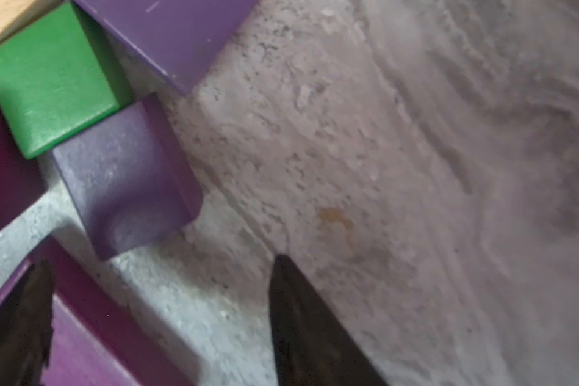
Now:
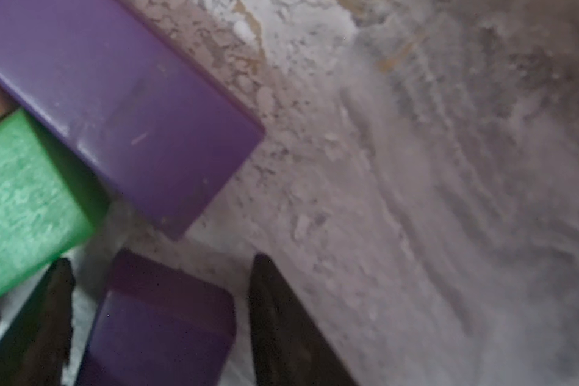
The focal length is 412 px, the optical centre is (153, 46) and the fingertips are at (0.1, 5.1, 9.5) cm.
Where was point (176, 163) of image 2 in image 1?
[183, 25]
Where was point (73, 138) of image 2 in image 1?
[99, 12]
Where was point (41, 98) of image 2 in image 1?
out of view
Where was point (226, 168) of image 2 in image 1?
[227, 28]
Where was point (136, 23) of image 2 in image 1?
out of view
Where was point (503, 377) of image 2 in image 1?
[505, 233]
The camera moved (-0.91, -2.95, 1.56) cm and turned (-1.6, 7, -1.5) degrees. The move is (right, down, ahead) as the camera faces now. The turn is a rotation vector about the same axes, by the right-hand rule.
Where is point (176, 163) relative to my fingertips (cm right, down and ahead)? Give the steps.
In image 1: (183, 25)
Lens distortion: small
Corrected for the turn = (183, 25) rotated by (1.6, -7, 1.5) degrees = (133, 14)
Parallax in y = 14 - 163 = -149 px
Pixels from centre = 14 - 46 = -32 px
Depth = (focal length * move down - pixels from centre * move ahead) / parallax = (412 * (-2.95) - (-32) * 1.56) / (-149) = (-1215.4 - (-49.92)) / (-149) = -1165.48 / (-149) = 7.8 cm
Right of the camera = (x - centre x) * depth / focal length = (176 - 153) * 7.8 / 412 = 0.4 cm
Down from the camera = (y - centre y) * depth / focal length = (163 - 46) * 7.8 / 412 = 2.2 cm
Offset = (right, down, depth) - fingertips = (0.4, 2.2, 7.8) - (0.1, 5.1, 9.5) = (0.3, -2.9, -1.7) cm
Would the fingertips close on that exact spot? no
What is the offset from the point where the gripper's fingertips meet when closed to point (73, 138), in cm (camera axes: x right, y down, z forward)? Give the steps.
In image 1: (99, 12)
Lens distortion: small
Corrected for the turn = (99, 12) rotated by (1.6, -7, 1.5) degrees = (48, -3)
Parallax in y = -3 - 138 = -141 px
Pixels from centre = -3 - 46 = -49 px
Depth = (focal length * move down - pixels from centre * move ahead) / parallax = (412 * (-2.95) - (-49) * 1.56) / (-141) = (-1215.4 - (-76.44)) / (-141) = -1138.96 / (-141) = 8.1 cm
Right of the camera = (x - centre x) * depth / focal length = (73 - 153) * 8.1 / 412 = -1.6 cm
Down from the camera = (y - centre y) * depth / focal length = (138 - 46) * 8.1 / 412 = 1.8 cm
Offset = (right, down, depth) - fingertips = (-1.6, 1.8, 8.1) - (0.1, 5.1, 9.5) = (-1.7, -3.3, -1.4) cm
Would the fingertips close on that exact spot? no
